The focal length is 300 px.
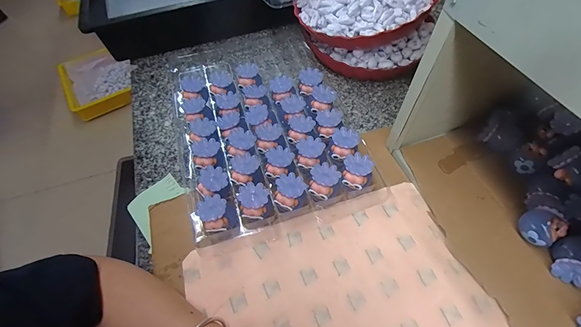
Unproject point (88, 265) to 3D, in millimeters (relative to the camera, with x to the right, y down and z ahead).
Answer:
(-200, 101, 295)

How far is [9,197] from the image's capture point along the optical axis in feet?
3.860

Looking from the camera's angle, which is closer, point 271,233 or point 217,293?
point 217,293

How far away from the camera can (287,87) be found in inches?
18.73

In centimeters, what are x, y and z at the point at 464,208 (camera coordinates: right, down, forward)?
(22.6, 5.8, 38.6)

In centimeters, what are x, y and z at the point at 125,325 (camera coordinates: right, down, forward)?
(-15.7, 15.3, 28.1)

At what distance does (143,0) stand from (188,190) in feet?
1.684

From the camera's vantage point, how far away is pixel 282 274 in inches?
14.24

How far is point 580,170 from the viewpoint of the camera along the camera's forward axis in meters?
0.347

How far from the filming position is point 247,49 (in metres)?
0.603

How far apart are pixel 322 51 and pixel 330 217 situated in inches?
12.20

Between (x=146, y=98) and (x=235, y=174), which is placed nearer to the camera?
(x=235, y=174)

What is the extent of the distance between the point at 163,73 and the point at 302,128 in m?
0.318

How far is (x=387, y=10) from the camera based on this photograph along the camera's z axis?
450mm

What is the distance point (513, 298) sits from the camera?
1.092 feet

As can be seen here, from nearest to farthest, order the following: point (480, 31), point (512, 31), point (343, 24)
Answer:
point (512, 31), point (480, 31), point (343, 24)

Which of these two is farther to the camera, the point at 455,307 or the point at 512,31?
the point at 455,307

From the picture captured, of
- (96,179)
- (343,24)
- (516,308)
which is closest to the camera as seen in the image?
(516,308)

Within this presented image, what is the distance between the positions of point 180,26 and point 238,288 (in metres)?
0.508

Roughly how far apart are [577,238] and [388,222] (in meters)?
0.201

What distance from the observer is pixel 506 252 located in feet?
1.164

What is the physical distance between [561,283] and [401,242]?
0.570ft

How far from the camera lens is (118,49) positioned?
1.733 ft
